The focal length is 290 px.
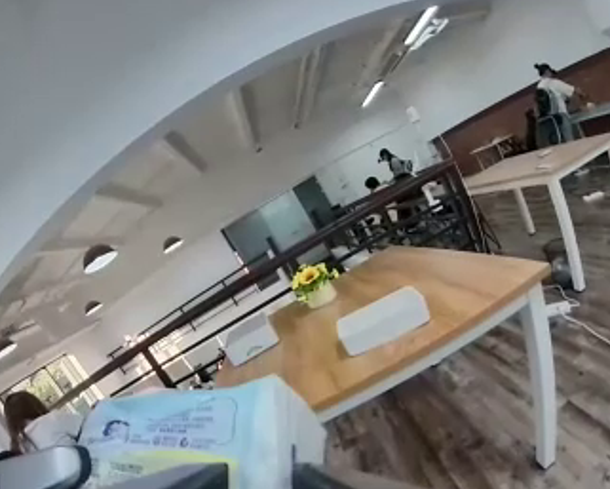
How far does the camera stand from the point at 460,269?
0.83 meters

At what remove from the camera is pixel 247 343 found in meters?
1.00

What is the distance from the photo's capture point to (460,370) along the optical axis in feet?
4.63

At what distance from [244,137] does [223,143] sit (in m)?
0.48

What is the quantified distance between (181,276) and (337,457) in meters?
6.03

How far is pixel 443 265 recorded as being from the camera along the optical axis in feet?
3.05

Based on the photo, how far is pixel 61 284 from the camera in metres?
4.84

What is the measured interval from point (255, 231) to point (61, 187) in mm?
5319

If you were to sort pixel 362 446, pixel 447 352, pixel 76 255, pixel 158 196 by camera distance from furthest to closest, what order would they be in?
pixel 158 196 → pixel 76 255 → pixel 362 446 → pixel 447 352

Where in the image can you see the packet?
(209,457)

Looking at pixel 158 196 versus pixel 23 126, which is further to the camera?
pixel 158 196

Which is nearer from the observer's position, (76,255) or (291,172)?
(76,255)

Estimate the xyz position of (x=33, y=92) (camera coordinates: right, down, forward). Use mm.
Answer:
(-1992, -1352, 1626)

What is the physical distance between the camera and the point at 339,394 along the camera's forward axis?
1.804 feet

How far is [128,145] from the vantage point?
1721 millimetres

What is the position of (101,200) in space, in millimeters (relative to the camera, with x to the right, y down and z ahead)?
(-3667, -996, 4608)

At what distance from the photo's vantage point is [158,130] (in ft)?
5.87

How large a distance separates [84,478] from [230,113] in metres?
5.96
